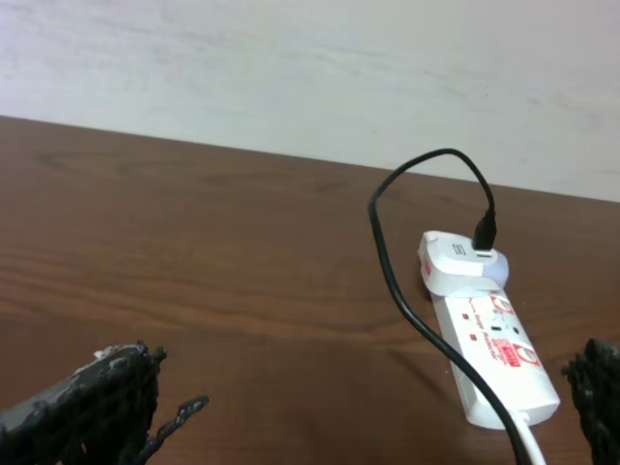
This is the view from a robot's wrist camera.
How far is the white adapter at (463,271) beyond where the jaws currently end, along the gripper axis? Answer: 226 millimeters.
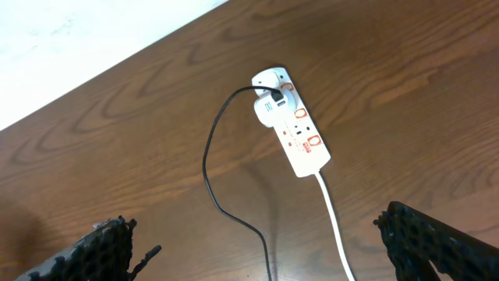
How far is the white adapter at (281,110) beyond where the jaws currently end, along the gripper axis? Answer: 336 millimeters.
